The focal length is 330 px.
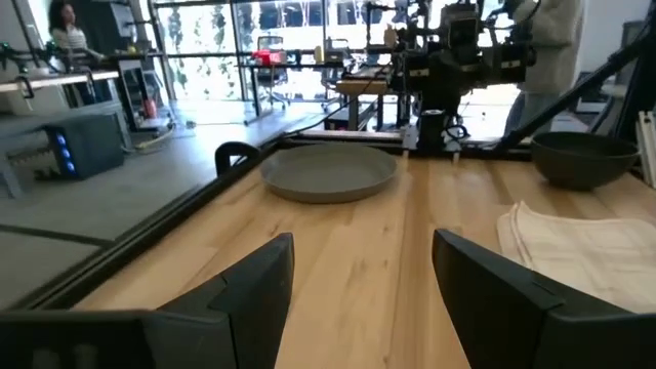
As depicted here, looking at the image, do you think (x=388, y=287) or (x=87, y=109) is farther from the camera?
(x=87, y=109)

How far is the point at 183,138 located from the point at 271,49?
156.6 centimetres

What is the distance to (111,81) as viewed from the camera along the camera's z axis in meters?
3.38

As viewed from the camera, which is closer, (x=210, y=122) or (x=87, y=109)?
(x=87, y=109)

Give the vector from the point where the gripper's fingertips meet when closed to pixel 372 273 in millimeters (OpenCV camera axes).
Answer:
(37, 78, 270)

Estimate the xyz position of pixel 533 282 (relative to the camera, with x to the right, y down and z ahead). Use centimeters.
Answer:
(4.2, 2.0, 6.9)

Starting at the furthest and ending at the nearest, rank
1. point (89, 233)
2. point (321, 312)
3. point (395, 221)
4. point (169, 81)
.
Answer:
point (169, 81)
point (89, 233)
point (395, 221)
point (321, 312)

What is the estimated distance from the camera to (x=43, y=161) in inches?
122.41

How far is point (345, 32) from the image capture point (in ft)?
13.59

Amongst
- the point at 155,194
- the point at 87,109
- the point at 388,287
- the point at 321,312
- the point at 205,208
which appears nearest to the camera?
the point at 321,312

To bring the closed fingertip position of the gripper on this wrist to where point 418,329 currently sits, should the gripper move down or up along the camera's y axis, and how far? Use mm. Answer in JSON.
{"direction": "down", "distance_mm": 111}

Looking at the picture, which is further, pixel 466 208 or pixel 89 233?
pixel 89 233

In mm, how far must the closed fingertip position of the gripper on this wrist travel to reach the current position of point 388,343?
221

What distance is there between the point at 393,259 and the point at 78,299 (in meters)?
0.35

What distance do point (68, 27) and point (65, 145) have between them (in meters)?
1.17

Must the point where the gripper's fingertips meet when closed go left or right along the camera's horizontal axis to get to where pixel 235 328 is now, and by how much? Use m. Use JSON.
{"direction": "left", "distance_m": 0.027}

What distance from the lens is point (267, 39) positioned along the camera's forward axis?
4325mm

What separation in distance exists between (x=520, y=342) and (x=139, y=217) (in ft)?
8.85

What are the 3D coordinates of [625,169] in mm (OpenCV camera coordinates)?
(472, -30, 526)

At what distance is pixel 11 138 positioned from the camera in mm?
2830

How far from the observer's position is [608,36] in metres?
3.17

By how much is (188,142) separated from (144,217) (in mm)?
1808

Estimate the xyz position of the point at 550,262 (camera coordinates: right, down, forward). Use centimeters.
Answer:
(23.4, 7.9, 35.0)

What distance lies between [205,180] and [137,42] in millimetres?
2029

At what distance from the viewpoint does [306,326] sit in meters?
0.31

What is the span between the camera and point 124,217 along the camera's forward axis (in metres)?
2.37

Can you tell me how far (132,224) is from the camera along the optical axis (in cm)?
227.2
